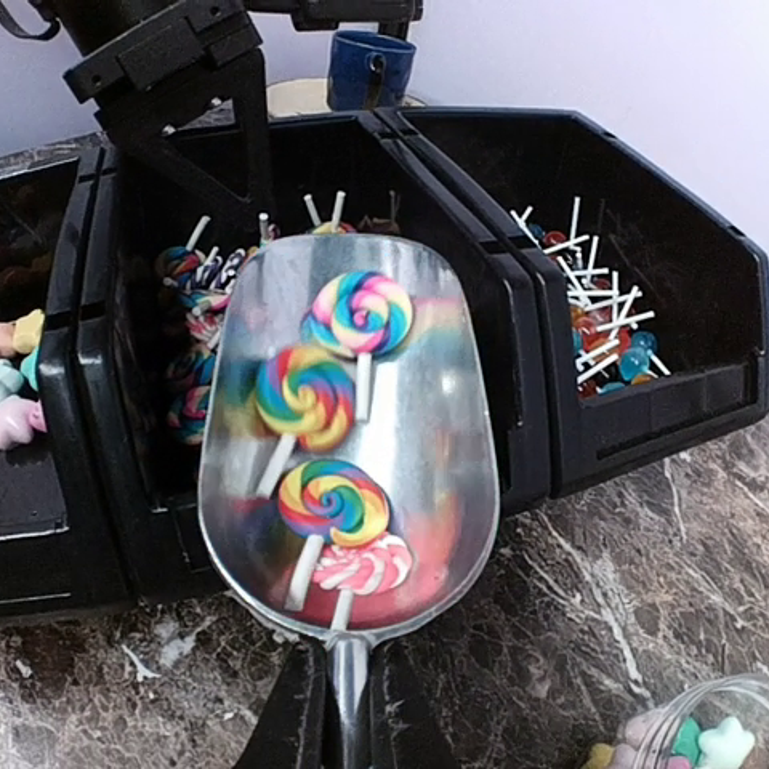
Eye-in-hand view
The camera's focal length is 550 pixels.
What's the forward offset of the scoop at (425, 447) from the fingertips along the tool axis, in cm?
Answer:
3.5 cm
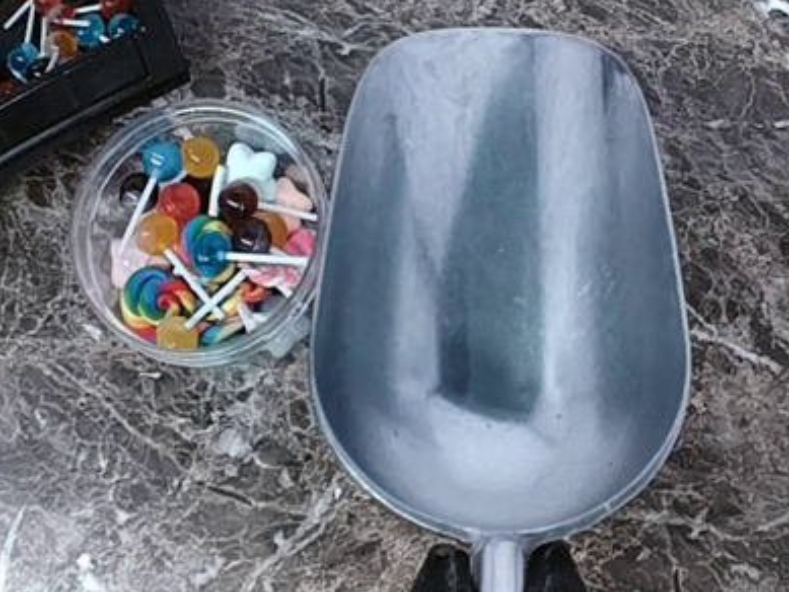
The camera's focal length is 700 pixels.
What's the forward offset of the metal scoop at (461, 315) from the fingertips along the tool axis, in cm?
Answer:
3.9 cm
